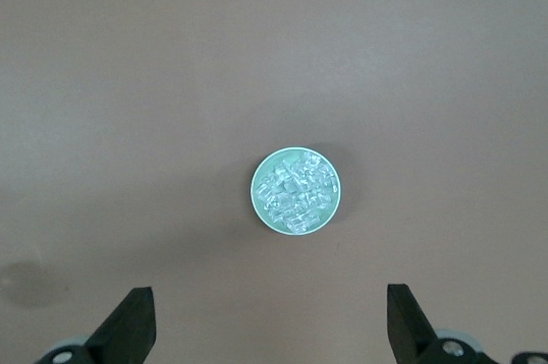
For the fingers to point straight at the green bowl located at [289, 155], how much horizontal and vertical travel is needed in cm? 0.3 cm to the right / 0.1 cm up
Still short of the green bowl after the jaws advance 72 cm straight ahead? nope
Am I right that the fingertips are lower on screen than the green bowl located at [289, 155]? yep
